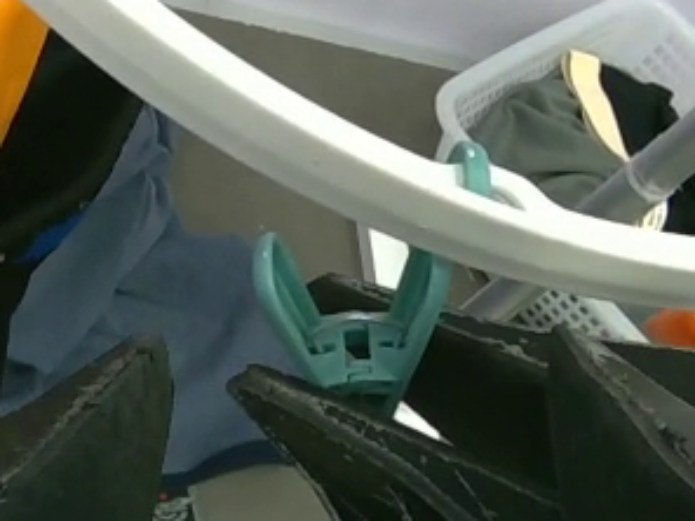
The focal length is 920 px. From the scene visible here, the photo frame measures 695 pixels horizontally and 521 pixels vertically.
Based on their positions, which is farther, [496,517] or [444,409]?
[444,409]

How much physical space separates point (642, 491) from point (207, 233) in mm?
533

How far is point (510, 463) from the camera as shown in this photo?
0.549 ft

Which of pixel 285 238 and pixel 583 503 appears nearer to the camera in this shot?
pixel 583 503

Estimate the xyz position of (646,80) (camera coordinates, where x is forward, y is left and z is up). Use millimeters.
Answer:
(853, -281, 169)

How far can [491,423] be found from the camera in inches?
6.67

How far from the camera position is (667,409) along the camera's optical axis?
108 millimetres

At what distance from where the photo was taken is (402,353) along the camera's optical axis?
0.171m

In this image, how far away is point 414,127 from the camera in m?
0.759

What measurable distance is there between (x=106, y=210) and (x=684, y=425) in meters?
0.457

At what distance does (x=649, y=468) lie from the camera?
9.7 cm

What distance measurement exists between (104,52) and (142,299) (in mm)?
434

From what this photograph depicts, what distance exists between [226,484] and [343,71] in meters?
0.370

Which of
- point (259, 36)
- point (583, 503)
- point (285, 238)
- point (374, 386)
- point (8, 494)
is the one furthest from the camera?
point (259, 36)

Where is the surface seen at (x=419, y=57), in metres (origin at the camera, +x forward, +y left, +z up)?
(0.808, -0.063, 0.180)

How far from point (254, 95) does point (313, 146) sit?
0.011 metres

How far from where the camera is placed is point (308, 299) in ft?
0.584

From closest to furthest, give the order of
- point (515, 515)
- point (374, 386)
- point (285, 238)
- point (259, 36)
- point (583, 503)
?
point (583, 503)
point (515, 515)
point (374, 386)
point (285, 238)
point (259, 36)

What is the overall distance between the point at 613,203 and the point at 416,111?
0.365 metres

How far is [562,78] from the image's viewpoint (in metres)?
0.741

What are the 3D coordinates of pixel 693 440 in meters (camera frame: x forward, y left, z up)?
(0.097, -0.037, -0.019)

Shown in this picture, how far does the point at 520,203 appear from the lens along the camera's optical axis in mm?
143

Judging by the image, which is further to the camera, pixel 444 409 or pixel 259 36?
pixel 259 36
